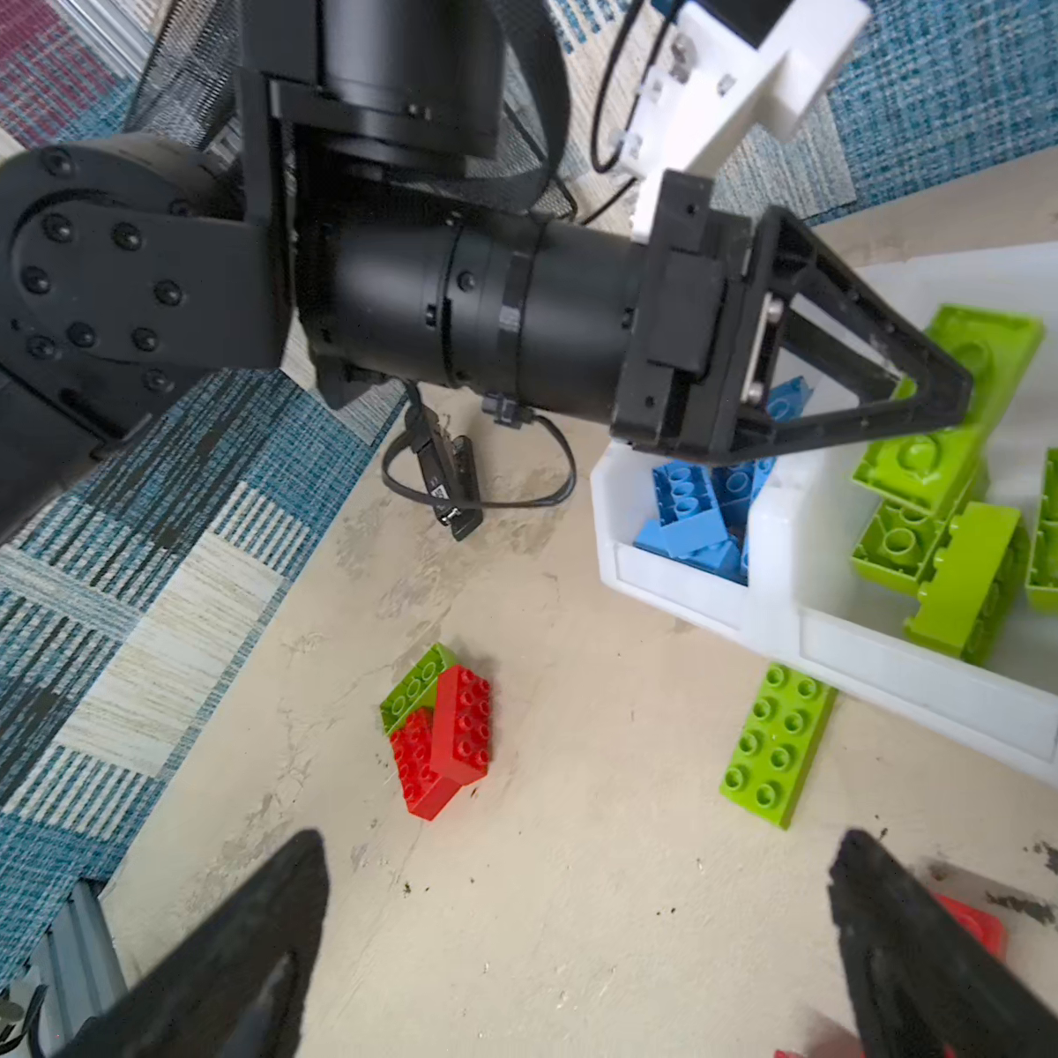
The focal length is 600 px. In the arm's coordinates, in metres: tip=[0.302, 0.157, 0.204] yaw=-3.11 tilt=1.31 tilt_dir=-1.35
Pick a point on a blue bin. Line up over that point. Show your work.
Blue bin: at (669, 586)
Where the gripper would land: (893, 1013)
Error right in the image ≈ -0.043 m
Error up in the image ≈ 0.169 m
Image right, in the arm's axes = (cos(yaw), sin(yaw)) = (cos(-3.11), sin(-3.11)) = (-1.000, -0.032)
Image up, in the arm's axes = (-sin(yaw), cos(yaw)) = (0.032, -1.000)
Move = error right · image right + error up · image up = -0.043 · (-1.000, -0.032) + 0.169 · (0.032, -1.000) = (0.048, -0.168) m
Target = tip + move = (0.302, 0.157) + (0.048, -0.168) = (0.350, -0.011) m
Distance to move = √(0.048² + (-0.168)²) = 0.175 m
Lined up before moving (within 0.02 m)? 0.175 ≥ 0.02, so no
